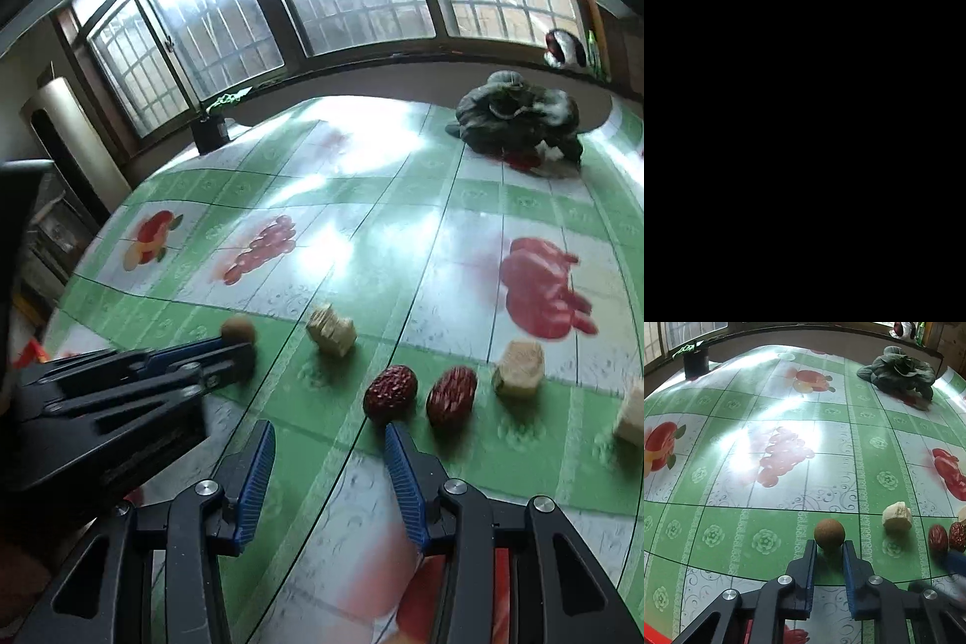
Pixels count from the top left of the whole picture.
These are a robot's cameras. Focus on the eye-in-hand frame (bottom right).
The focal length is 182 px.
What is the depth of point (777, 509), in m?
0.15
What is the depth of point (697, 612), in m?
0.09
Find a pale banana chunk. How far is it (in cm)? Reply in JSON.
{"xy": [897, 516], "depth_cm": 12.9}
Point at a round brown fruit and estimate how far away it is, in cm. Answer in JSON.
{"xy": [830, 532], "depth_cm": 11.8}
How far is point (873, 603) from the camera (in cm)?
7.0
